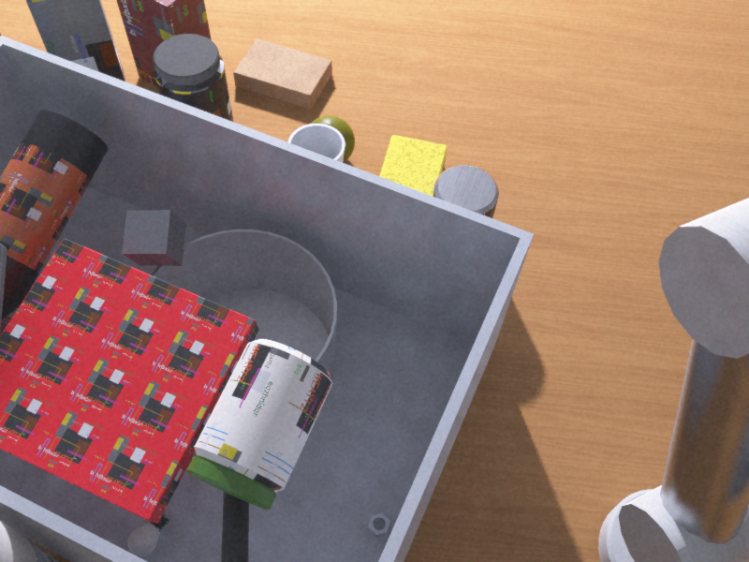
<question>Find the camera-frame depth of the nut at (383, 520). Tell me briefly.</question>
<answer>Maybe 76.2 centimetres.</answer>
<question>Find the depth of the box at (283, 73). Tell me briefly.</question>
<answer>Maybe 107.7 centimetres.</answer>
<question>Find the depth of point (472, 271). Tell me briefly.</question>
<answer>Maybe 76.7 centimetres.</answer>
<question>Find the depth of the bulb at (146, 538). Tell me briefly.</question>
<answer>Maybe 72.7 centimetres.</answer>
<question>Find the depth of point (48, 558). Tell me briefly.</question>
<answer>Maybe 62.8 centimetres.</answer>
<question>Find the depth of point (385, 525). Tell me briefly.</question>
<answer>Maybe 76.3 centimetres.</answer>
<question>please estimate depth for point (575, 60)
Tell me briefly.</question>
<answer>Roughly 115.1 centimetres from the viewpoint.</answer>
